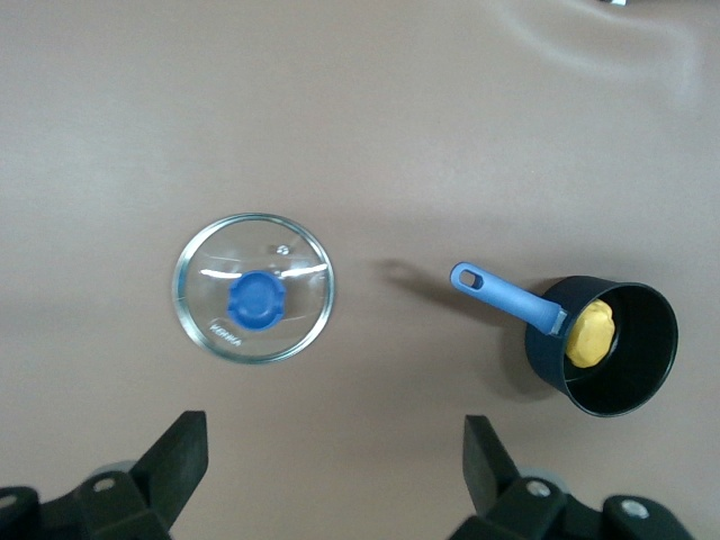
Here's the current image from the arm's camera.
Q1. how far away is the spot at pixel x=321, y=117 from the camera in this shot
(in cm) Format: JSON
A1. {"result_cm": 48}

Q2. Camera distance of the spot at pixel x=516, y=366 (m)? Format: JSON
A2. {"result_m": 0.59}

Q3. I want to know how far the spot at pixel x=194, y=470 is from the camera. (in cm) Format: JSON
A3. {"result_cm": 14}

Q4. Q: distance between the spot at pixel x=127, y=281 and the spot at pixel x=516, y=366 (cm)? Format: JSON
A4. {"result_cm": 49}

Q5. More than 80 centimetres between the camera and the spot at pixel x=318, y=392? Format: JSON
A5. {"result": false}

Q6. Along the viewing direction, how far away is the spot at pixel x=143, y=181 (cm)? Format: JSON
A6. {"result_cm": 45}

